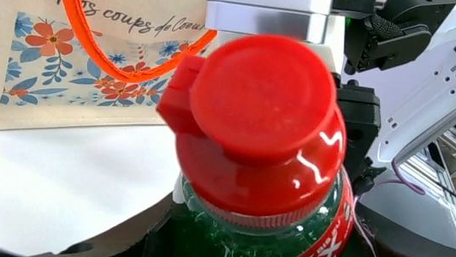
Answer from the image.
> For a 2.6 inches opening, is the red cap narrow enough? (yes/no)
Yes
> please estimate depth for the canvas bag
Report lengths in inches. No need to be exact.
14
> dist the canvas bag located at (64, 73) to the red cap located at (251, 110), in inches? No need to be exact.
15
